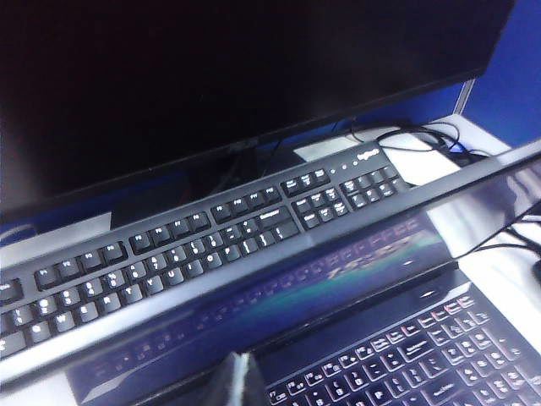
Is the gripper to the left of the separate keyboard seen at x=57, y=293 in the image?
nope
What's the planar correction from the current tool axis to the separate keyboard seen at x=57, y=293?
Move the gripper 18.5 centimeters left and 15.3 centimeters down.
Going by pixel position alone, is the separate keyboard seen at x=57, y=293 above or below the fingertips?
The separate keyboard seen at x=57, y=293 appears above the fingertips in the image.
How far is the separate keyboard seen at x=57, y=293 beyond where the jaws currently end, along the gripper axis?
19.0 centimeters along the approach axis.
